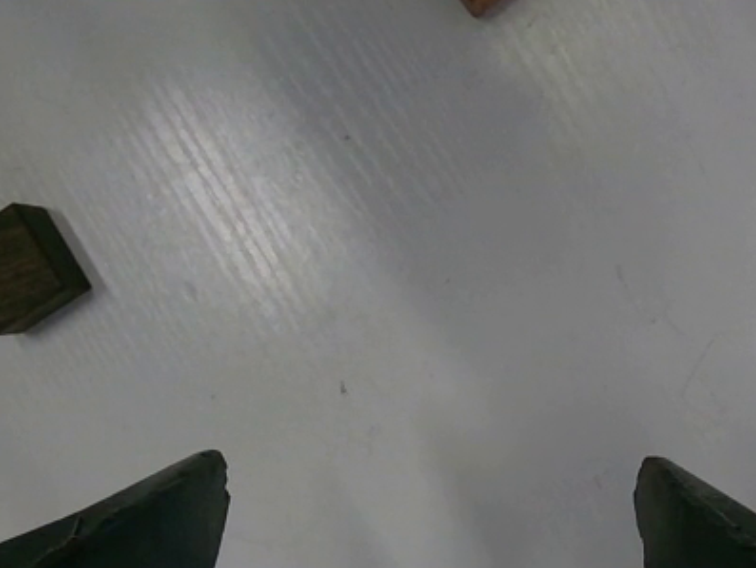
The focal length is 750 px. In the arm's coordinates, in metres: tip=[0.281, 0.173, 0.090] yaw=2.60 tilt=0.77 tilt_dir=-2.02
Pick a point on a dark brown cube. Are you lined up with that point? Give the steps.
Dark brown cube: pixel (14, 267)
Going straight down, the gripper lands at: (465, 409)
Gap right in the image ~ -0.134 m
Gap up in the image ~ 0.043 m
Image right, in the arm's axes = (cos(yaw), sin(yaw)) = (cos(2.60), sin(2.60)) = (-0.857, 0.516)
Image up, in the arm's axes = (-sin(yaw), cos(yaw)) = (-0.516, -0.857)
Move = gap right * image right + gap up * image up = -0.134 * (-0.857, 0.516) + 0.043 * (-0.516, -0.857) = (0.093, -0.106) m
Goal = tip + move = (0.281, 0.173) + (0.093, -0.106) = (0.374, 0.067) m
Length of the move = sqrt(0.093**2 + (-0.106)**2) = 0.141 m
Lined up (within 0.02 m)? 0.141 >= 0.02, so no
